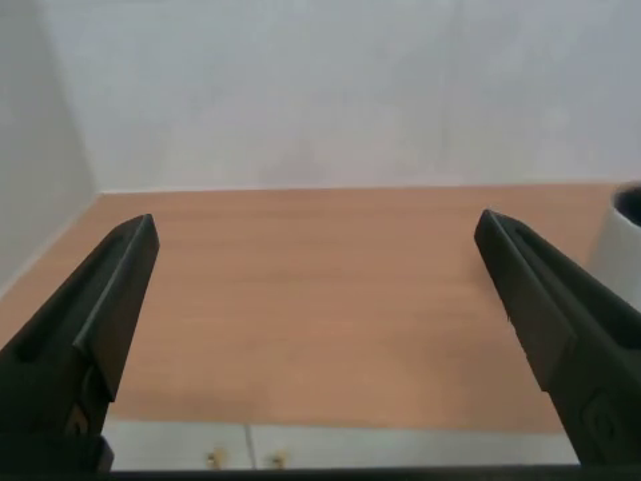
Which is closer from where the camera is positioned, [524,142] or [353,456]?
[353,456]

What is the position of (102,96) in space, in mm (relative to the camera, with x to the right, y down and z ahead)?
(-450, -296, 858)

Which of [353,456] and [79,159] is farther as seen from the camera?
[79,159]

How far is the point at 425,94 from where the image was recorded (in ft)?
2.861

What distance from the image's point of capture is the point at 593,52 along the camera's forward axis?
2.767ft

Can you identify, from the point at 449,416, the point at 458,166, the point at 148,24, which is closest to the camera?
the point at 449,416

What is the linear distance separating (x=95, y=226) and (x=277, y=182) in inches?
15.49

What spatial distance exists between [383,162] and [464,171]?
17.7 centimetres

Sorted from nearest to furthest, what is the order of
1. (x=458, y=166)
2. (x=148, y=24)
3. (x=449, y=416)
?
(x=449, y=416) → (x=148, y=24) → (x=458, y=166)

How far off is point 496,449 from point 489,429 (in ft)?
0.130

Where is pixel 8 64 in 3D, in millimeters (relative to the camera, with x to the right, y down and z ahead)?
(-545, -307, 711)

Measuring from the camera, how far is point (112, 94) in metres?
0.855

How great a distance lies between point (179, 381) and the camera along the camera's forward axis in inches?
20.56

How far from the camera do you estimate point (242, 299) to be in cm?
65.0

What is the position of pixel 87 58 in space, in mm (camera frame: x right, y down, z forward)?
(-459, -359, 817)

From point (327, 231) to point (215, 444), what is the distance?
1.385ft

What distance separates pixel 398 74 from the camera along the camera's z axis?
850 mm

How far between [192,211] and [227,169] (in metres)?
0.137

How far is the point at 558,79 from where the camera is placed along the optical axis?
867 millimetres

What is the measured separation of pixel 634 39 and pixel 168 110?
89.3 centimetres

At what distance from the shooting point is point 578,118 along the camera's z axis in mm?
910

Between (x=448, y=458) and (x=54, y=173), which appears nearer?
(x=448, y=458)

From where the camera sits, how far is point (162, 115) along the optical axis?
88.3cm
